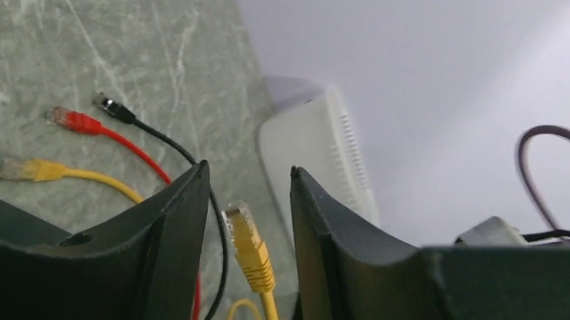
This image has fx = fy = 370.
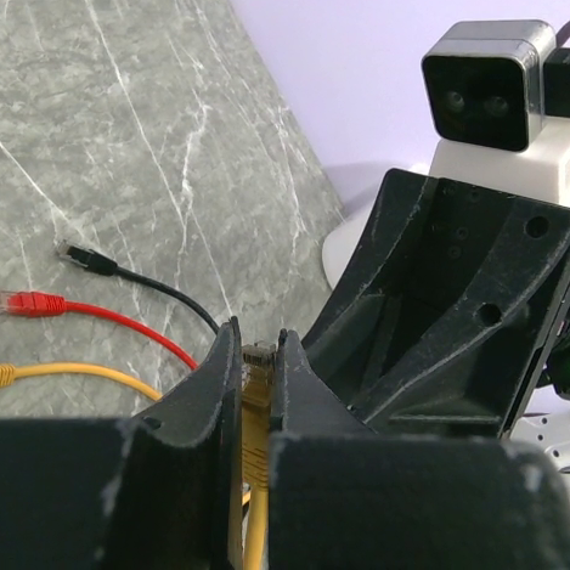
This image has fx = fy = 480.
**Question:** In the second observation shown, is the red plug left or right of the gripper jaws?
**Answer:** Left.

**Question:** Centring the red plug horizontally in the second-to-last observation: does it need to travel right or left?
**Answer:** Right.

